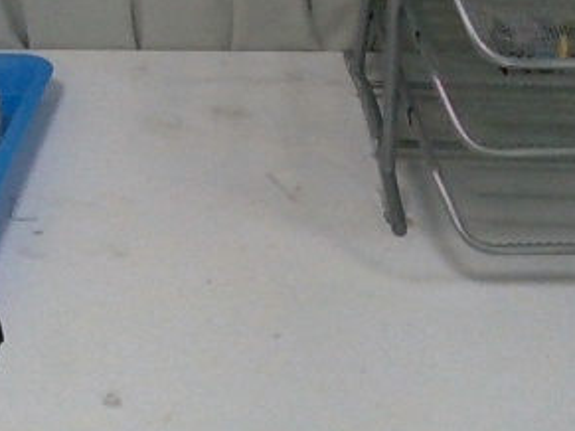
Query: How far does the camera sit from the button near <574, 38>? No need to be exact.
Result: 51 centimetres
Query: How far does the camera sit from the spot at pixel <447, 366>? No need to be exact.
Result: 46 centimetres
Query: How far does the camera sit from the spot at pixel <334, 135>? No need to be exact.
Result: 65 centimetres
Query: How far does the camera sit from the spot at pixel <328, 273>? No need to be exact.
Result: 51 centimetres
